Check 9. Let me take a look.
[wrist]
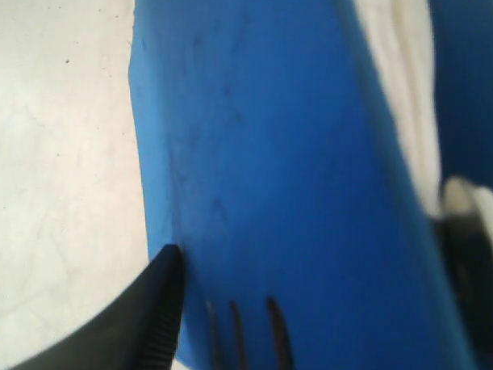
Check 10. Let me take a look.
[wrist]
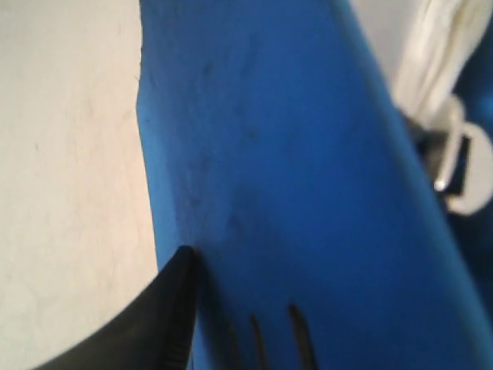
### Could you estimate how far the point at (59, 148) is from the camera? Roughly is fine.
About 389 millimeters.

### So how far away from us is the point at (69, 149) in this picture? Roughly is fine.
About 387 millimeters.

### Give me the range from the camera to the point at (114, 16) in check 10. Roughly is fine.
About 474 millimeters.

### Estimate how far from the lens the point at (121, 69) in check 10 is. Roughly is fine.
About 431 millimeters.

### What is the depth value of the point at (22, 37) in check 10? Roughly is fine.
About 473 millimeters.

